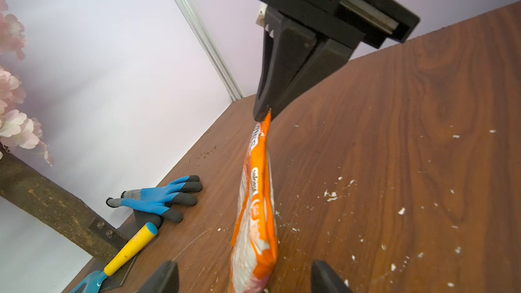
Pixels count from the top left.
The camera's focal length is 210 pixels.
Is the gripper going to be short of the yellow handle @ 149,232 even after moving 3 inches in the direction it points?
Yes
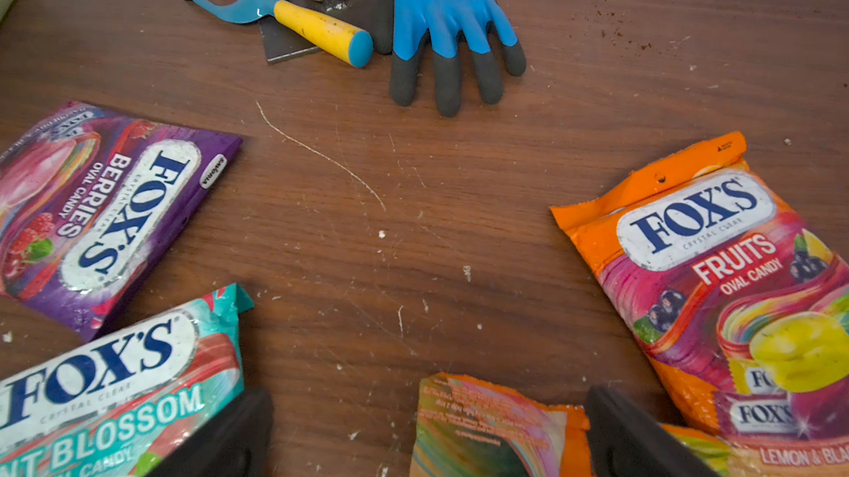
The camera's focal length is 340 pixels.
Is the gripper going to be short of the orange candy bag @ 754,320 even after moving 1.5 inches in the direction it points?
Yes
